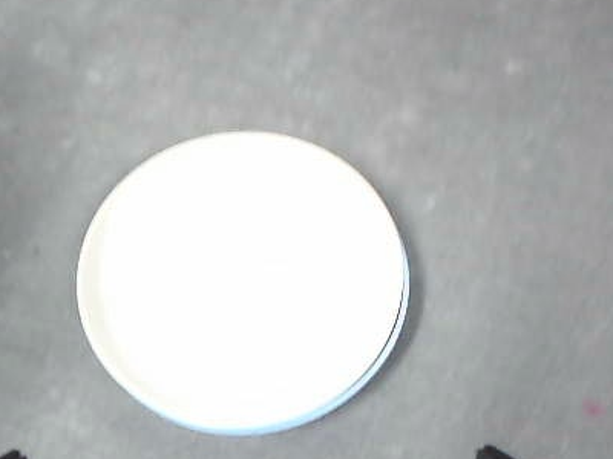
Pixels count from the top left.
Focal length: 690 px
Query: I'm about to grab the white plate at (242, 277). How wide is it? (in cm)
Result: 20.7
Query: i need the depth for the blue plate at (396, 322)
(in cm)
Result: 41.2
